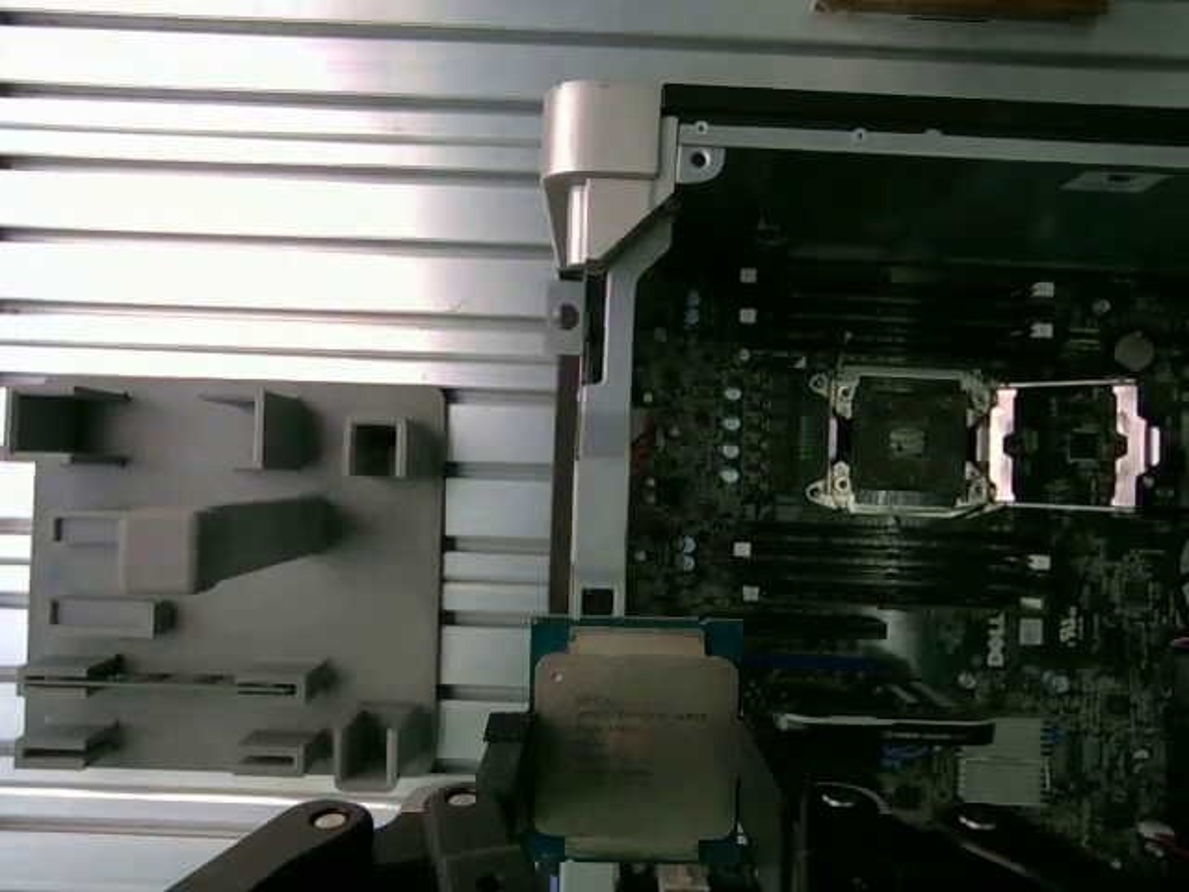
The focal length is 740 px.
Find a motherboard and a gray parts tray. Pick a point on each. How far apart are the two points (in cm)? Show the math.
Motherboard: pixel (905, 465), depth ≈ 37.4 cm
Gray parts tray: pixel (236, 537), depth ≈ 28.7 cm
Gap in the image plane ≈ 30.0 cm
Depth gap = 37.4 − 28.7 = 8.7 cm
Straight-line distance = √(gap in the image plane² + depth gap²) = √(30.0² + 8.7²) = 31.2 cm
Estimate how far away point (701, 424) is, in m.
0.38
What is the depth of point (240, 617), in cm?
38.9
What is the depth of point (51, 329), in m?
0.40
